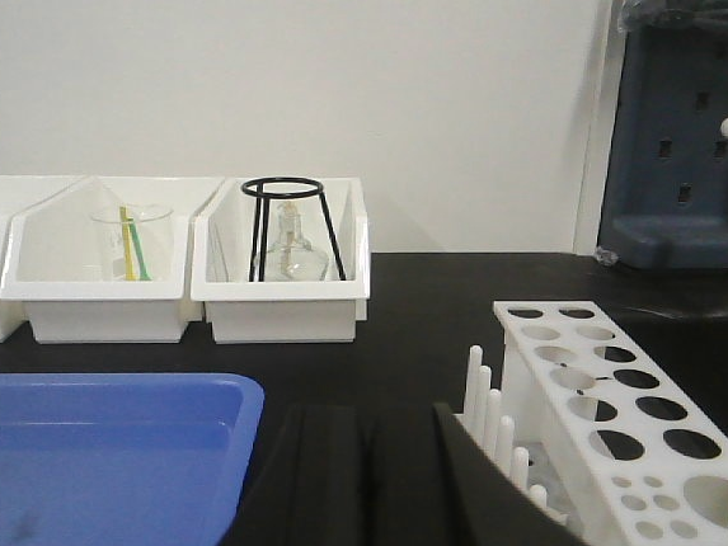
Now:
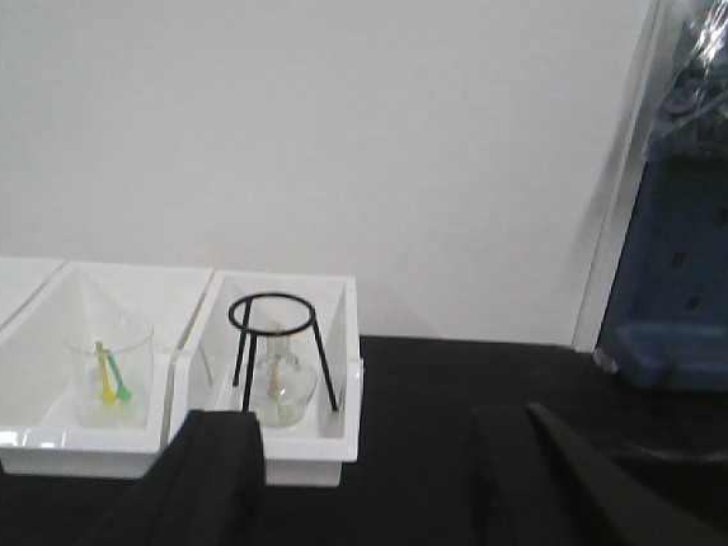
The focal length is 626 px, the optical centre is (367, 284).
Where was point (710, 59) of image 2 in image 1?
out of view
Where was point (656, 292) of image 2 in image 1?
[648, 184]
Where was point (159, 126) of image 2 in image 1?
[170, 49]
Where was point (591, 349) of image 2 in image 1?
[592, 252]
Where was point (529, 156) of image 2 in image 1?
[515, 58]
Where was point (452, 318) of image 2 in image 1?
[455, 229]
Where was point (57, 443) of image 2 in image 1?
[87, 295]
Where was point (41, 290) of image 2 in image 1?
[65, 192]
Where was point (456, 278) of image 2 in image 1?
[456, 188]
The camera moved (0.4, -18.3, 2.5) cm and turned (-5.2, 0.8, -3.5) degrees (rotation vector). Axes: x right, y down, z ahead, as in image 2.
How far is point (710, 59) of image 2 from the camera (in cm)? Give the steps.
Match in image 1: out of view, so can't triangulate
Depth by eye ≈ 59.0 cm
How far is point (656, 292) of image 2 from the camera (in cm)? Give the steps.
Match in image 1: (648, 184)
Lens distortion: small
Without the rotation = (648, 184) rotated by (5.2, -0.8, 3.5) degrees = (650, 143)
Parallax in y = 143 − 292 = -149 px
Pixels from centre = 143 − 284 = -141 px
Depth = (focal length × move down − pixels from centre × move ahead) ÷ parallax = (626 × (-18.3) − (-141) × 2.5) ÷ (-149) = (-11455.8 − (-352.5)) ÷ (-149) = -11103.3 ÷ (-149) = 74.5 cm
